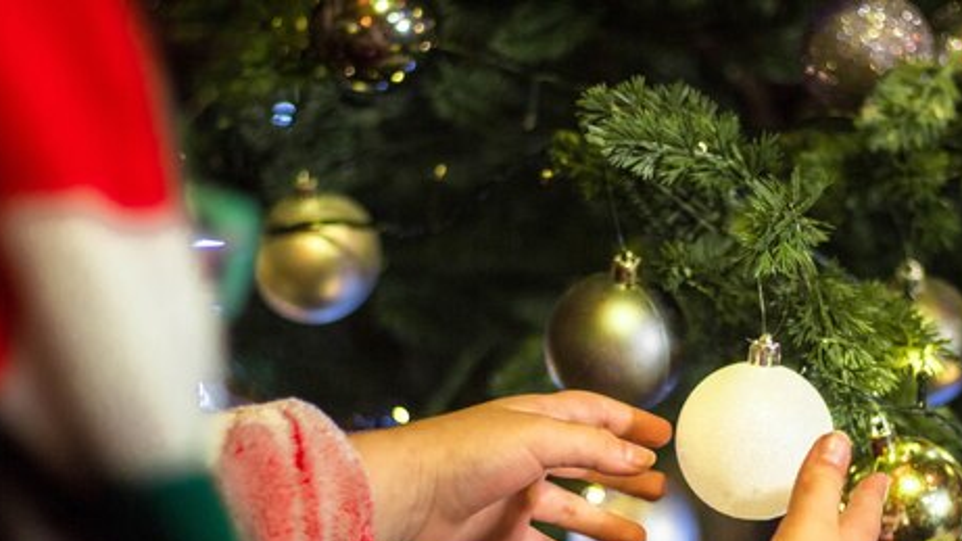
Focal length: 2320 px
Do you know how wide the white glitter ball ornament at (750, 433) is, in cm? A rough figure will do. My estimate is 7 cm.
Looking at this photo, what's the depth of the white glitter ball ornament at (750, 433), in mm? Depth: 869 mm.
